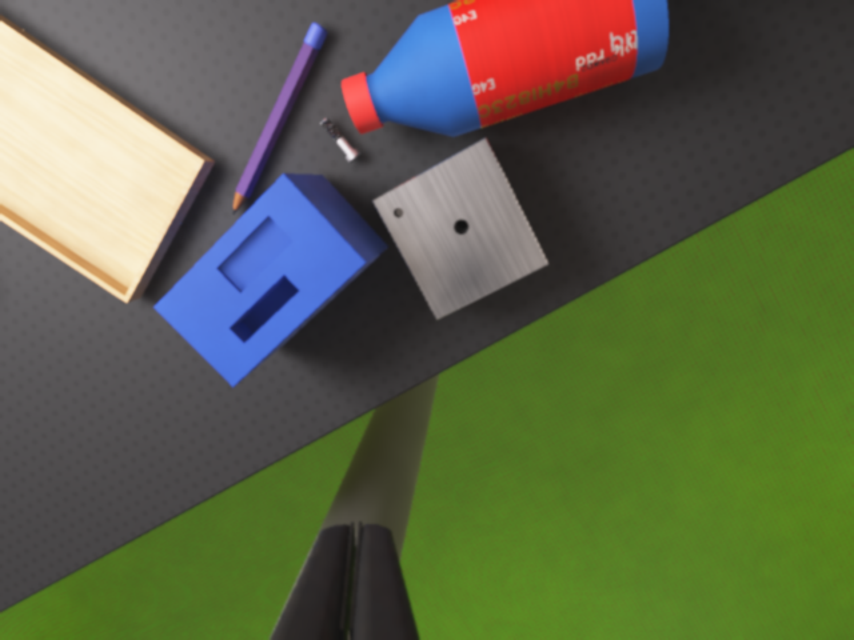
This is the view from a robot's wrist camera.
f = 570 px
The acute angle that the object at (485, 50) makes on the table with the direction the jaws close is 18 degrees.
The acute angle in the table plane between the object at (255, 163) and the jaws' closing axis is 61 degrees.
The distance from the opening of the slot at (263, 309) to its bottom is 0.7 in.
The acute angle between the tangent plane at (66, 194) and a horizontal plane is 0 degrees.
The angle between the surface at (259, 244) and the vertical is 90 degrees.
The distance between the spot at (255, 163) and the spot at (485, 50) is 6.3 in.
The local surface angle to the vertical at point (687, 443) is 90 degrees.
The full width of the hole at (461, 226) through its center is 0.3 in.
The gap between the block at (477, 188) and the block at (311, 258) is 0.5 in.
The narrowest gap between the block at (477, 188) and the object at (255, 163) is 3.0 in.
